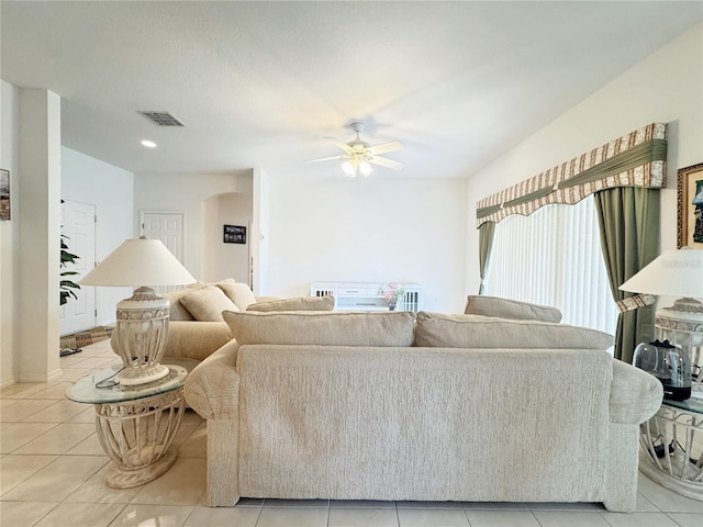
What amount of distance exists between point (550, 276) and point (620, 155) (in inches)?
54.5

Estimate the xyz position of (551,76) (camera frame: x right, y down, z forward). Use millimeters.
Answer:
(1465, -1369, 2363)

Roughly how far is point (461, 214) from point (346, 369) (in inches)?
188

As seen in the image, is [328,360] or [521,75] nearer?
[328,360]

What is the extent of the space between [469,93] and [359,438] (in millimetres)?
2613

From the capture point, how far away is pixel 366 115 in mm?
3021

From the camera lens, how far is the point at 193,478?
170cm

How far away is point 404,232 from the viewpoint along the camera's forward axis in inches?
222

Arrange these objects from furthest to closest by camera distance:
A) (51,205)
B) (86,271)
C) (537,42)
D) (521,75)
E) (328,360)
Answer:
(86,271)
(51,205)
(521,75)
(537,42)
(328,360)

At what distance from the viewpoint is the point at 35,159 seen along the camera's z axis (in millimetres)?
2807

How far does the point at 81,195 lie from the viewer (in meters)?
4.55

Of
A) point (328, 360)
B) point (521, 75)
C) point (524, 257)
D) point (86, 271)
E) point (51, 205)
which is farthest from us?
point (86, 271)

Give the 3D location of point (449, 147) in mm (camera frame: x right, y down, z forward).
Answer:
(1200, -1414, 3945)

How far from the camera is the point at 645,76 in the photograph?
217cm

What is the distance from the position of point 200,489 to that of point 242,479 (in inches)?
12.3

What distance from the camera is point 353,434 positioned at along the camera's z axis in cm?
147

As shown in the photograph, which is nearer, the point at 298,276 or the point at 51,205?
the point at 51,205

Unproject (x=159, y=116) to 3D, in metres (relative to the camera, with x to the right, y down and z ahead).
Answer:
(-1.90, -1.45, 3.20)

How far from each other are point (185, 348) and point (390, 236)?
3984 millimetres

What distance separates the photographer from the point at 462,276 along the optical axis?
222 inches

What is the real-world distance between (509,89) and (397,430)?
261 cm

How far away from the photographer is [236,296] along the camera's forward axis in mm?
3104

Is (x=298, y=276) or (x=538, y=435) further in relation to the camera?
(x=298, y=276)
